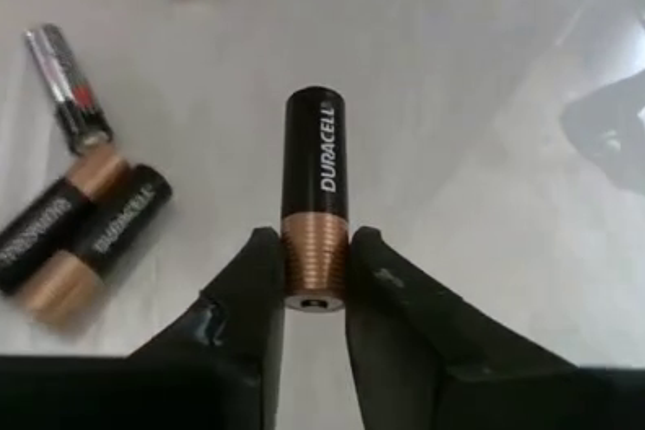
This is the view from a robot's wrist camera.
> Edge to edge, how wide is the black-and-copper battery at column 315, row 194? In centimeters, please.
1.3cm
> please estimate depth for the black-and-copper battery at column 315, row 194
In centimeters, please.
10.2cm
